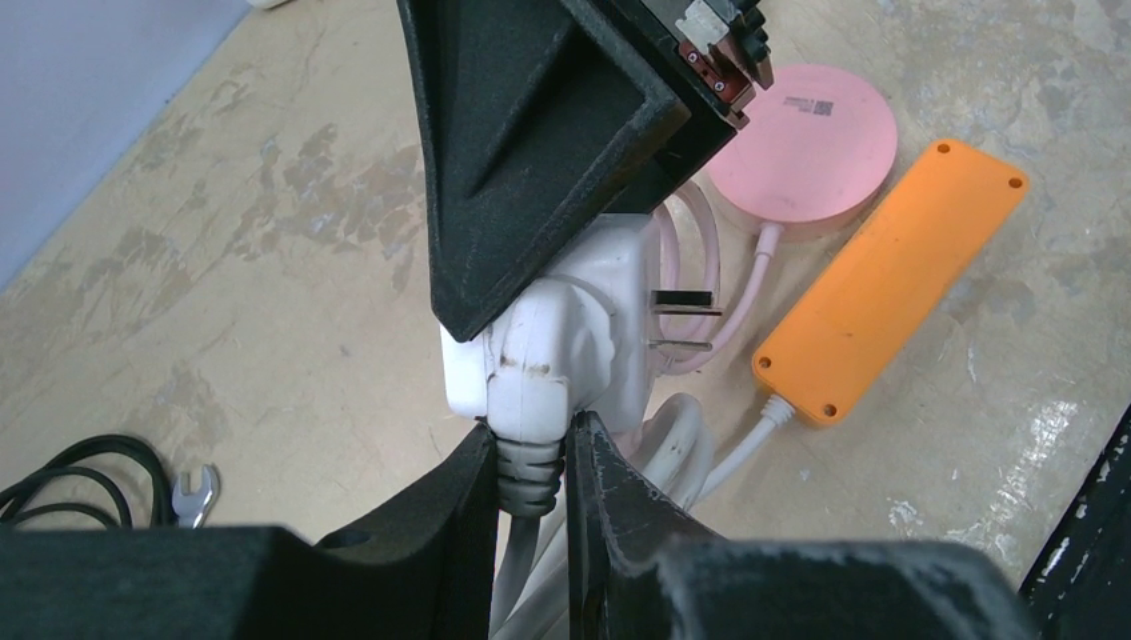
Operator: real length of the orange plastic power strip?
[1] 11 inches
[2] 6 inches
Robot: 2
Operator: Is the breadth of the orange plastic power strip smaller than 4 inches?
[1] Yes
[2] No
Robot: 1
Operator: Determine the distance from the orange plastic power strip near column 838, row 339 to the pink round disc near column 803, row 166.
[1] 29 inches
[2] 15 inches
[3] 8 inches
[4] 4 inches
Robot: 4
